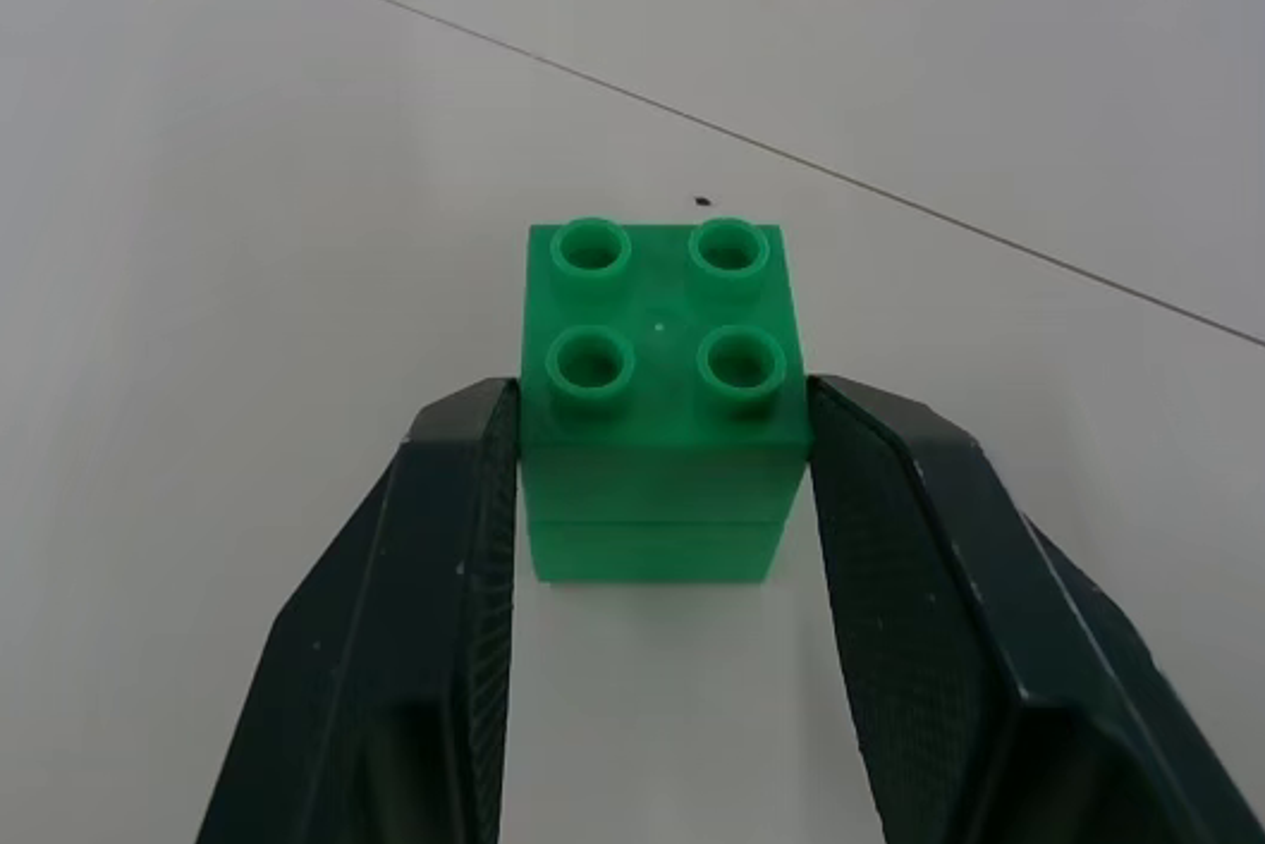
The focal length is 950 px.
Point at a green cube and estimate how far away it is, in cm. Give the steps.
Pixel: (663, 362)
Edge pixels: (665, 228), (665, 579)
Size in the image = 579 - 228 = 351 px
Real size ≈ 4.0 cm
Distance = focal length × real size / size in the image = 950 × 4.0 / 351 = 10.8 cm
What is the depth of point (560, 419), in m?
0.095
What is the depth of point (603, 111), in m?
0.190
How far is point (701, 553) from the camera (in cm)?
10.6
